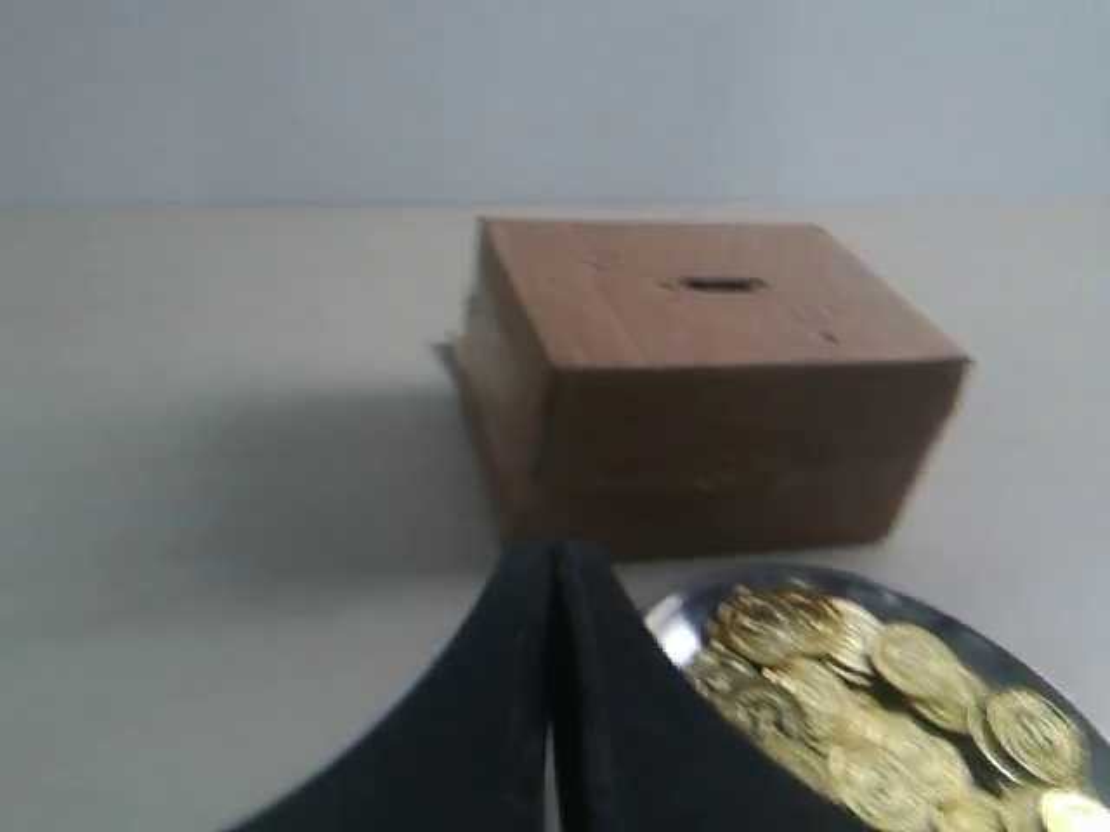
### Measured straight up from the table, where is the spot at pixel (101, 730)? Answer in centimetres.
Its height is 0.0 centimeters.

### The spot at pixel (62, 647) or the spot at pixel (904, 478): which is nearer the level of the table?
The spot at pixel (62, 647) is lower.

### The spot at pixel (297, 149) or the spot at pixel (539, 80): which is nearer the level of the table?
It's the spot at pixel (297, 149).

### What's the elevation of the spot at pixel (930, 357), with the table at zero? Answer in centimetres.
It's 10.5 centimeters up.

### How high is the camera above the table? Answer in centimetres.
The camera is at 27.8 centimeters.

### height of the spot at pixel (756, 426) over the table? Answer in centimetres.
It's 7.4 centimeters up.

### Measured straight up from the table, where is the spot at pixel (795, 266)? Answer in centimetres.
It's 10.4 centimeters up.

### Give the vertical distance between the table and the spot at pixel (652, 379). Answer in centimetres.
It's 10.0 centimeters up.

